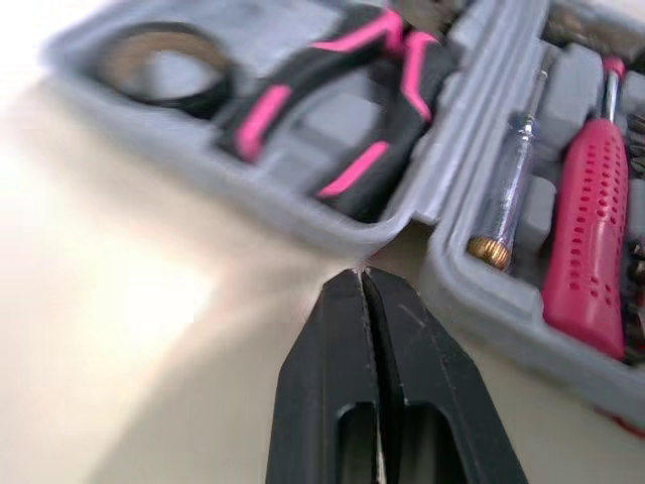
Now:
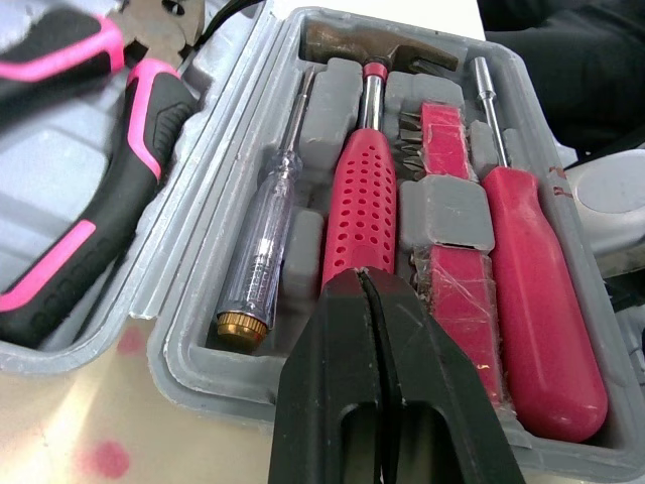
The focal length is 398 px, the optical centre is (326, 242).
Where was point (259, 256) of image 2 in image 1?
[505, 202]
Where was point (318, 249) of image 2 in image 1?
[551, 213]
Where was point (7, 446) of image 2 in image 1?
[293, 287]
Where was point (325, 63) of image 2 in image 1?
[564, 46]
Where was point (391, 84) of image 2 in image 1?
[627, 83]
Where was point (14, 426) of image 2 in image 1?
[297, 275]
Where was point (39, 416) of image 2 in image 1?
[315, 275]
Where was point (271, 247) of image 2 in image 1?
[514, 197]
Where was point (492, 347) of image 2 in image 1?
out of view
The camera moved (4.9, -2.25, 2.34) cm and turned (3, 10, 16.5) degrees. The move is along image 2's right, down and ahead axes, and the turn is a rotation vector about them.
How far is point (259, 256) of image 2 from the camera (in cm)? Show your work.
In image 1: (505, 202)
Lens distortion: small
Corrected for the turn = (505, 202) rotated by (-3, -10, -16.5) degrees = (413, 188)
Parallax in x = 413 - 259 = 154 px
Pixels from centre = 413 - 326 = 87 px
Depth = (focal length × move right - pixels from centre × move ahead) / parallax = (398 × 4.9 - 87 × 2.34) / 154 = (1950.2 - 203.58) / 154 = 1746.62 / 154 = 11.3 cm
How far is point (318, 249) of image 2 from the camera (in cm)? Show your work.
In image 1: (551, 213)
Lens distortion: small
Corrected for the turn = (551, 213) rotated by (-3, -10, -16.5) degrees = (454, 187)
Parallax in x = 454 - 318 = 136 px
Pixels from centre = 454 - 326 = 128 px
Depth = (focal length × move right - pixels from centre × move ahead) / parallax = (398 × 4.9 - 128 × 2.34) / 136 = (1950.2 - 299.52) / 136 = 1650.68 / 136 = 12.1 cm
